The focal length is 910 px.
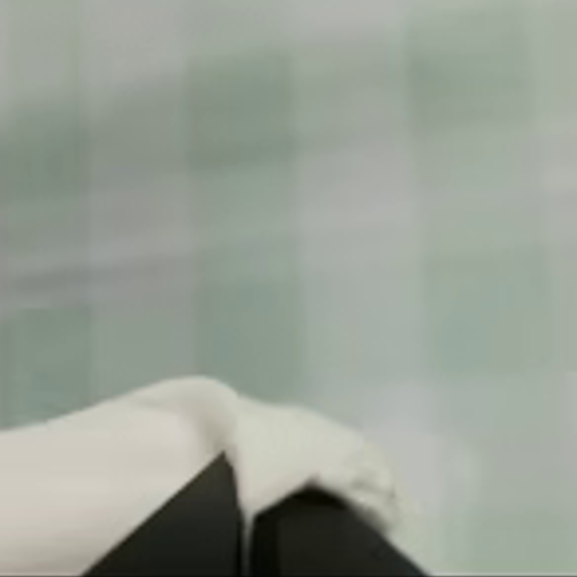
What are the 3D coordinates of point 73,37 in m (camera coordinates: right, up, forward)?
(-0.081, 0.095, 0.340)

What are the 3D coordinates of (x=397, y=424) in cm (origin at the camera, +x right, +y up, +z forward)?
(3.5, -4.4, 29.2)

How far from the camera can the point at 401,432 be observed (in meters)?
0.291

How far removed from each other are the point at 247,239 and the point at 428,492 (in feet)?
0.339

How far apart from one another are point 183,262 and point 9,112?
0.094 m

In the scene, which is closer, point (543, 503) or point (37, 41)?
point (543, 503)

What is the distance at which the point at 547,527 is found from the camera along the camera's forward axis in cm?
27.7

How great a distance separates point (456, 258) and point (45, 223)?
0.149m

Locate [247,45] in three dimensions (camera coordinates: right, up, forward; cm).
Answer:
(-1.5, 8.7, 32.3)

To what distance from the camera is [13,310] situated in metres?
0.329

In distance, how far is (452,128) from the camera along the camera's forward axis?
303mm

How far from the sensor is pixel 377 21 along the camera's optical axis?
1.030 feet

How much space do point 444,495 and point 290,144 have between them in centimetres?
12.8

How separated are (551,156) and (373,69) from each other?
0.216 feet

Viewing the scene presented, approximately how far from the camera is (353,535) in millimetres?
145

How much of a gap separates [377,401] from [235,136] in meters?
0.105

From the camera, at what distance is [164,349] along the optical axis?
0.314 m

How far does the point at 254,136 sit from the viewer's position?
1.043ft

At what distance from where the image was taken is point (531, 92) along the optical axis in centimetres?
29.9
